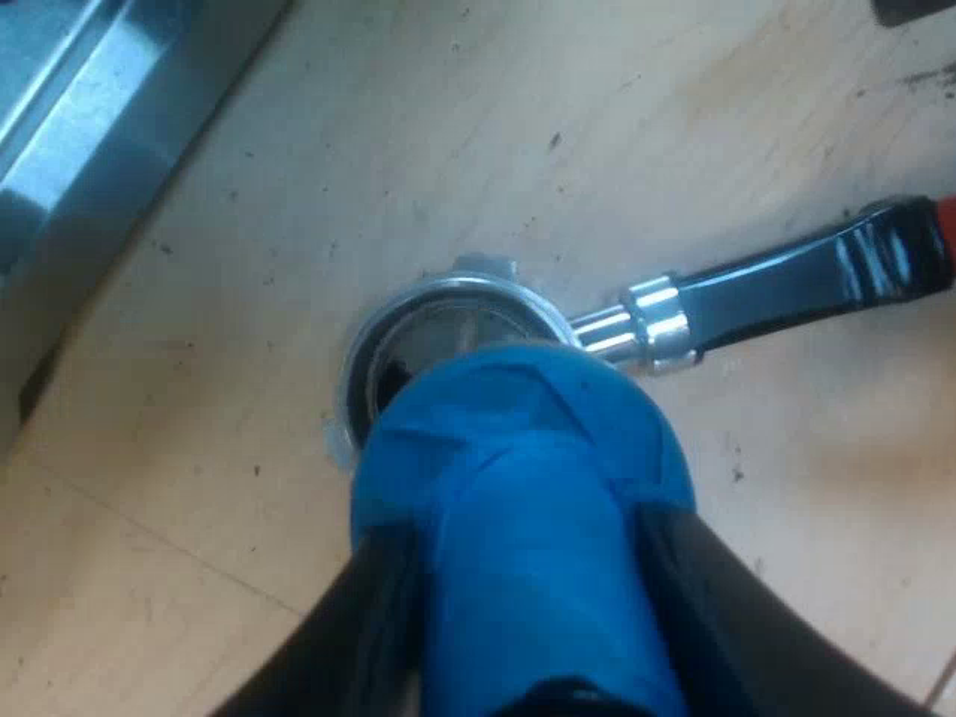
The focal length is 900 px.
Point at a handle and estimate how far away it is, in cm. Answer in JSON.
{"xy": [885, 257], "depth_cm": 23.3}
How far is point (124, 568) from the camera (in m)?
0.239
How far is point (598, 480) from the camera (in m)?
0.114
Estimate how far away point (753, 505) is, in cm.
25.6
